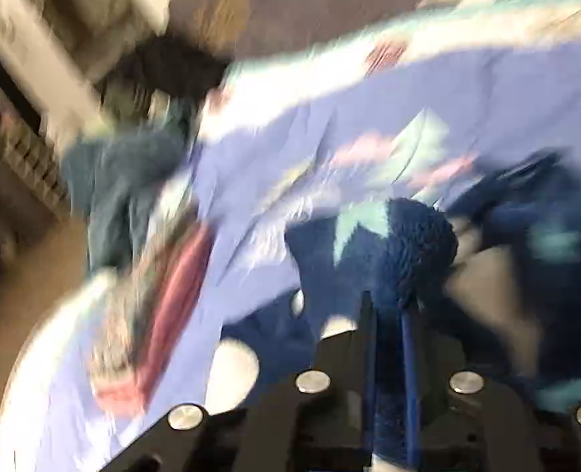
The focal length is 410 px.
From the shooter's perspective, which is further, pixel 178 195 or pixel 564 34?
pixel 178 195

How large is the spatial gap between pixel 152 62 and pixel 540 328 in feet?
4.216

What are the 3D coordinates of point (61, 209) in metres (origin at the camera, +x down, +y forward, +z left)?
(-0.198, 3.693, 2.357)

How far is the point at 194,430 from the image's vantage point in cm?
7.3

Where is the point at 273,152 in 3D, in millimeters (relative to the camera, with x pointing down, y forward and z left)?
(-150, 734, 34)

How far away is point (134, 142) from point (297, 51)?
0.466m

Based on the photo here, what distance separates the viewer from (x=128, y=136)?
0.991 meters

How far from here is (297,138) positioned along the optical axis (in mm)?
709

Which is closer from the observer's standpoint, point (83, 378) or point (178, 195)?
point (83, 378)

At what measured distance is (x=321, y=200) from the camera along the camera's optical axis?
504 millimetres

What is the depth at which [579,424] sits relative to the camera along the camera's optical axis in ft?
0.188

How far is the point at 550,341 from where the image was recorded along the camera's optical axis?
175mm

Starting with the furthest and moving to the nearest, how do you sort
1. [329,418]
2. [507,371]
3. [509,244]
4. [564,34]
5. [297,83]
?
[297,83] > [564,34] > [509,244] > [507,371] > [329,418]

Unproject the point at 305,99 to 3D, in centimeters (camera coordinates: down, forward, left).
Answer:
(-26.3, 76.9, -2.4)

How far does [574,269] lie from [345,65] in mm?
656

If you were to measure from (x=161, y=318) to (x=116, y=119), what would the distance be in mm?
935

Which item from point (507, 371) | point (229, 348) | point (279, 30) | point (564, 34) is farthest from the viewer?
point (279, 30)

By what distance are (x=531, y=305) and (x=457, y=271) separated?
46 mm

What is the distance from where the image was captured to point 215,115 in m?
1.028

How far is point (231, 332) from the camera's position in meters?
0.302

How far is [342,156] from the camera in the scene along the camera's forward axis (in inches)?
23.12

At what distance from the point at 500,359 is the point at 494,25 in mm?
582

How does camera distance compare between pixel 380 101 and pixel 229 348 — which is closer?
pixel 229 348
